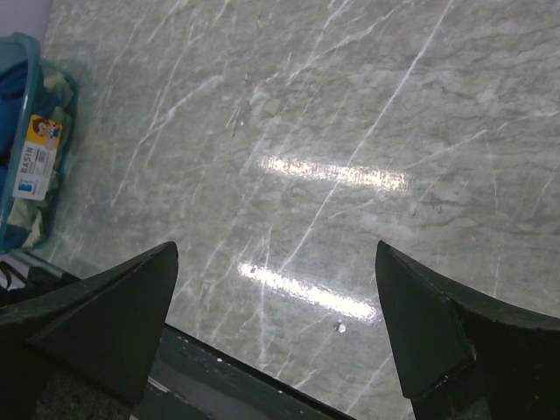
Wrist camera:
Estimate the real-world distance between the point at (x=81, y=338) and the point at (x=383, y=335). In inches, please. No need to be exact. 10 in
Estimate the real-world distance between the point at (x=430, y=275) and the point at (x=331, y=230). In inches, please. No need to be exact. 9 in
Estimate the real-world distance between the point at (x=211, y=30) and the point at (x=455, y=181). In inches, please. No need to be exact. 14 in
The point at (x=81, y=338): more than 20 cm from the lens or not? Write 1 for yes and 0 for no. 0
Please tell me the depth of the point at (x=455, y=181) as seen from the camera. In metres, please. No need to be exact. 0.28 m
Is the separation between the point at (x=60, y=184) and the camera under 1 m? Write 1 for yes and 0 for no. 1
